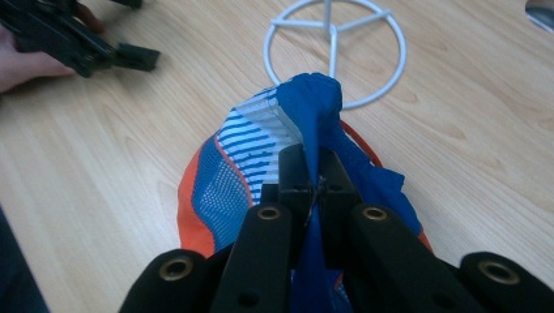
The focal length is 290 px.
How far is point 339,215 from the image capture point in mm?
78

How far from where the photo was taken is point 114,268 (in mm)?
234

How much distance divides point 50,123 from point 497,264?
1.186 feet

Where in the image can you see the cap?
(235, 172)

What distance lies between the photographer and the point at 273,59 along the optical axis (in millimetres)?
287

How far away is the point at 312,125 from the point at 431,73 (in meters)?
0.22

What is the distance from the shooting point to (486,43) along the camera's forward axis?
0.27m

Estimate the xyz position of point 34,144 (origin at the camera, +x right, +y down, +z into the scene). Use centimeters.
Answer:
(-24.0, -1.2, 28.0)

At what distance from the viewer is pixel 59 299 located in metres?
0.23

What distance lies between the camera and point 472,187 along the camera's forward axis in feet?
0.75

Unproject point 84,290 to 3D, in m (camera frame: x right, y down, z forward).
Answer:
(-0.157, 0.110, 0.230)

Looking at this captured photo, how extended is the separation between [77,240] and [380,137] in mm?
279

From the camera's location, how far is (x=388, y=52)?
278 mm

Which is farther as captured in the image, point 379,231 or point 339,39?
point 339,39

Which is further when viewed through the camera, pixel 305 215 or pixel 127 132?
pixel 127 132

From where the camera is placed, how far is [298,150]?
0.11 meters

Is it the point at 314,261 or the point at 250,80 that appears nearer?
the point at 314,261

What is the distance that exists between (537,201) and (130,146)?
35.0cm
